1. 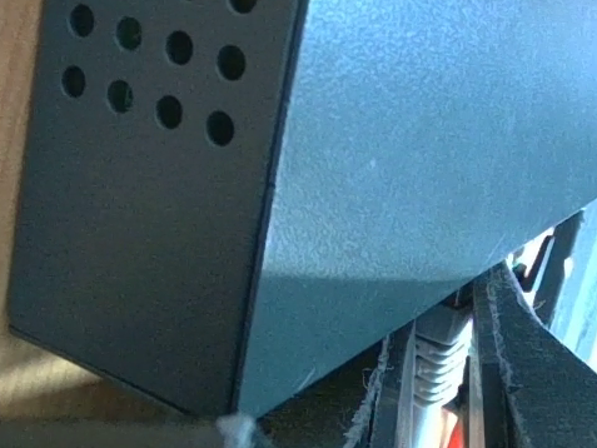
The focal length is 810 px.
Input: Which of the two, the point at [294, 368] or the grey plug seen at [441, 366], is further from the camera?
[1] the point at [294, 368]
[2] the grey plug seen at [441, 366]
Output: 2
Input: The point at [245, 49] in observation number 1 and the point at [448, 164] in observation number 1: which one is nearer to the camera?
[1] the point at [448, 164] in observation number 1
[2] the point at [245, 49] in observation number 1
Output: 2
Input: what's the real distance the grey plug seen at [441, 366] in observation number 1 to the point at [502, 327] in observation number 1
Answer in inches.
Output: 1.0 inches
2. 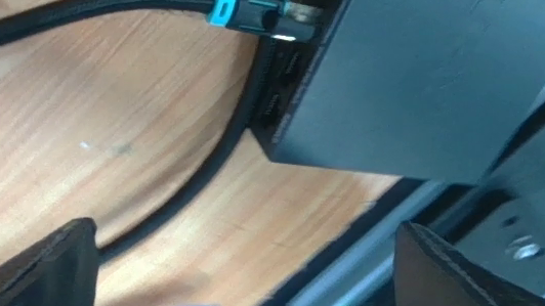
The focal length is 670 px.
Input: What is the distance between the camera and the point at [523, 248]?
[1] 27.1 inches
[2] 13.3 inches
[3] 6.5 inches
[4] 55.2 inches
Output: 2
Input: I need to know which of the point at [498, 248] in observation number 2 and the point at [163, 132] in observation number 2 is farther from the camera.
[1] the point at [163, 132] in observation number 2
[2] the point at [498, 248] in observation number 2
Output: 2
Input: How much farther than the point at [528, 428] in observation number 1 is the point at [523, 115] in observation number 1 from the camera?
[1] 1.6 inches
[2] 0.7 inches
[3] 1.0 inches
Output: 1
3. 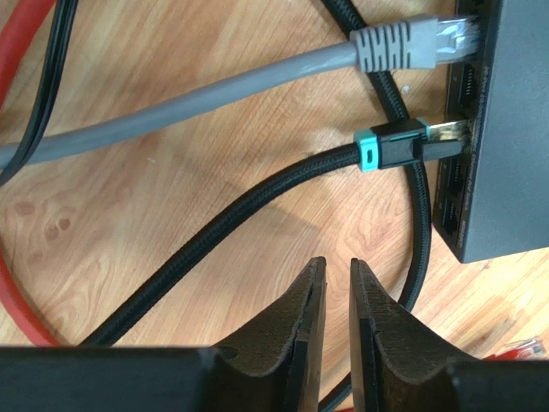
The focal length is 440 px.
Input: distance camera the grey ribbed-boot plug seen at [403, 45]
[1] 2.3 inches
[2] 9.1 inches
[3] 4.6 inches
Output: 3
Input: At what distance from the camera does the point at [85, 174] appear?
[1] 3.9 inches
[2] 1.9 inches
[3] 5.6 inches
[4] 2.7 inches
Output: 3
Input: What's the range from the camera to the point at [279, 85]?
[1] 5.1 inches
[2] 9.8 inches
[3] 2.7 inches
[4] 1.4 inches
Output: 1
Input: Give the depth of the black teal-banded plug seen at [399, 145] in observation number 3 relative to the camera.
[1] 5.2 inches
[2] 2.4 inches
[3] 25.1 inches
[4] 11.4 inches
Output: 1
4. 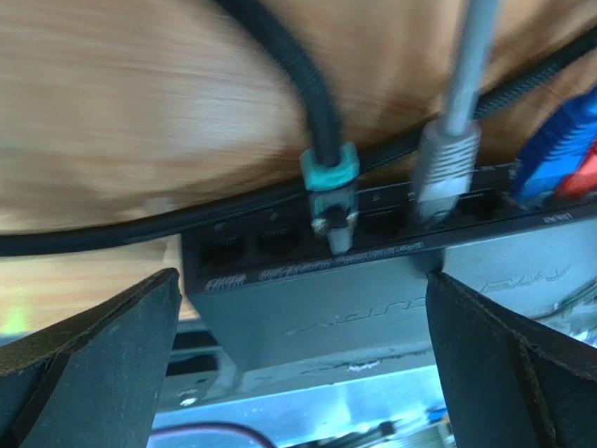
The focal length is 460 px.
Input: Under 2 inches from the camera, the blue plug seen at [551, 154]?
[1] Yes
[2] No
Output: 2
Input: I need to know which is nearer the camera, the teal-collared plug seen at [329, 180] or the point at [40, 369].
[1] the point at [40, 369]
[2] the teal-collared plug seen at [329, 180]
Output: 1
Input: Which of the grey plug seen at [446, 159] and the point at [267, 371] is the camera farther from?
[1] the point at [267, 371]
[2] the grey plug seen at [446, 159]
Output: 1
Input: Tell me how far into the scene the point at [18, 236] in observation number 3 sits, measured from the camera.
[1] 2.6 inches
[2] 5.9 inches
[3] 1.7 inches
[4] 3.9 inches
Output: 2
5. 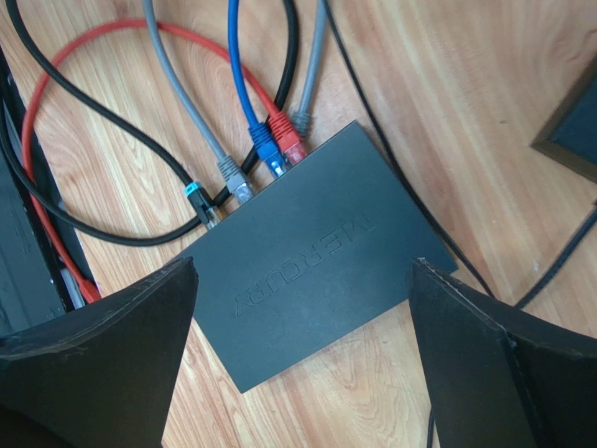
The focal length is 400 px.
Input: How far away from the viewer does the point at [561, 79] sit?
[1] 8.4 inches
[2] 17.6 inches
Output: 1
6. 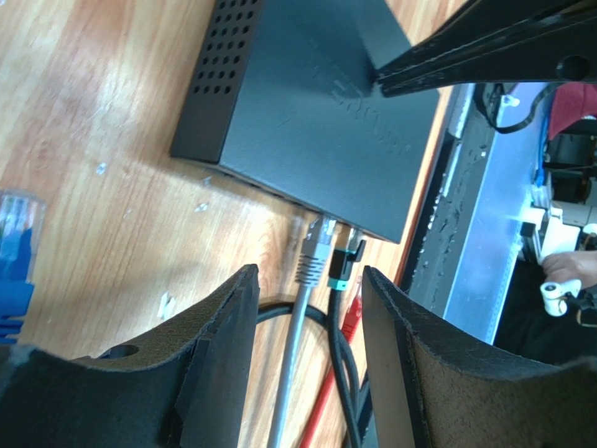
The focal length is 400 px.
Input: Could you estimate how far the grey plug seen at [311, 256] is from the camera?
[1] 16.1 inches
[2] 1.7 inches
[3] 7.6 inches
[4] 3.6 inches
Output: 3
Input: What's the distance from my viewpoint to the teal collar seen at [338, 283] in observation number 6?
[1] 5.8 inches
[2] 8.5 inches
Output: 2
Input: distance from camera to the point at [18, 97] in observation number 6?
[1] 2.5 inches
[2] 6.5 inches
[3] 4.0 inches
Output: 3
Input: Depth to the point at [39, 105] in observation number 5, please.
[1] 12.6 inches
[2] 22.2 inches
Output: 1
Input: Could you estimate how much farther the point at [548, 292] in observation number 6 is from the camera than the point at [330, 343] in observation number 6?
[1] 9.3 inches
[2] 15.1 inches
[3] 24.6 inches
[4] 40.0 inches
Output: 3
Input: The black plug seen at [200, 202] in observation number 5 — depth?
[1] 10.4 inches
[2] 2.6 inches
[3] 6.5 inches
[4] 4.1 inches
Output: 1
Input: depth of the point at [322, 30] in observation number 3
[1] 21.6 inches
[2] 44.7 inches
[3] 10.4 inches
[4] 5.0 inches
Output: 4
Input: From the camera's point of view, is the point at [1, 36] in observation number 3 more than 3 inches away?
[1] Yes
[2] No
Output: 1
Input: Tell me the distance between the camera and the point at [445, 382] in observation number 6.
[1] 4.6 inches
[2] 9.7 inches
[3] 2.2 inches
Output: 3
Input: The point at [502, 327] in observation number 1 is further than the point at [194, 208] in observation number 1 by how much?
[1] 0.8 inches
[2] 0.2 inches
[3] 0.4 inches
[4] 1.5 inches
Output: 4
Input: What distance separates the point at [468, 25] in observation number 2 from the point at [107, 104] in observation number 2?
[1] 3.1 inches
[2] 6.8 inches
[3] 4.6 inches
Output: 3
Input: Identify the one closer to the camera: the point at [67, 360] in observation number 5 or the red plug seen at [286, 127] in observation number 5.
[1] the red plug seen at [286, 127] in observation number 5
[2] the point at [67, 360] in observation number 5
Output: 2
